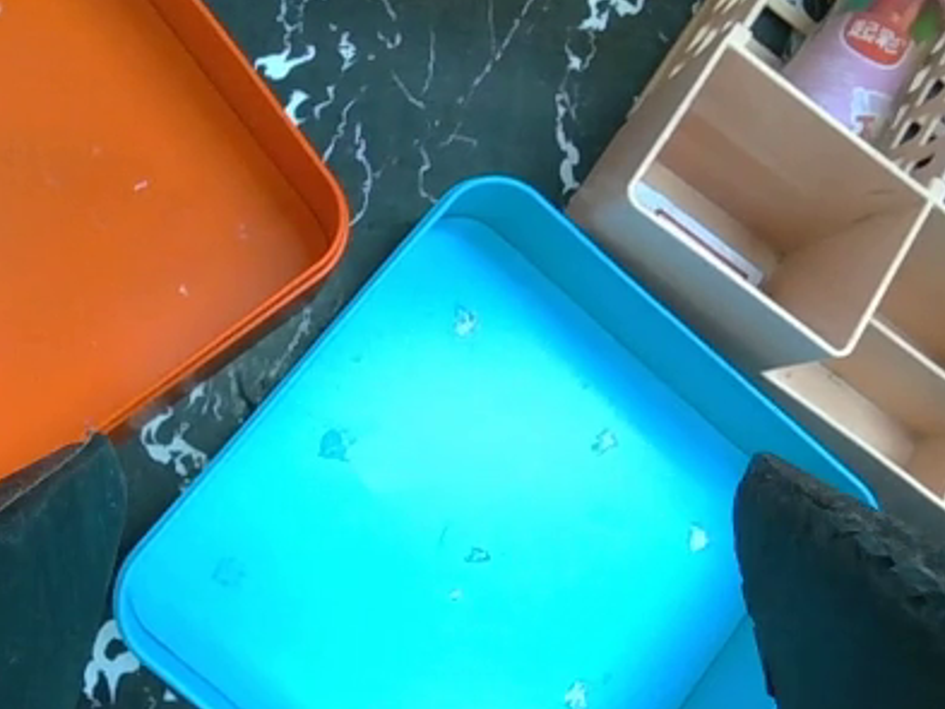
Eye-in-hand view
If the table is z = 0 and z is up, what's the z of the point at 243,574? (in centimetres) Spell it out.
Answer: Zero centimetres
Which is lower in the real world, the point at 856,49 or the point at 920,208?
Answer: The point at 856,49
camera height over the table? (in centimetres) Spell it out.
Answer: Thirty-six centimetres
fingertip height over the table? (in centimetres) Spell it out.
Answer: Twenty-two centimetres
